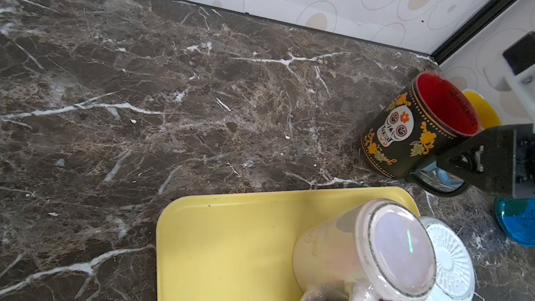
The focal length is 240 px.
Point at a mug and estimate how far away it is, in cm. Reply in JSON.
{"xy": [364, 257], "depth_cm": 18.6}
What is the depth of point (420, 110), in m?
0.312
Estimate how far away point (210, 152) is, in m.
0.311
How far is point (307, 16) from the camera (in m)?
0.523
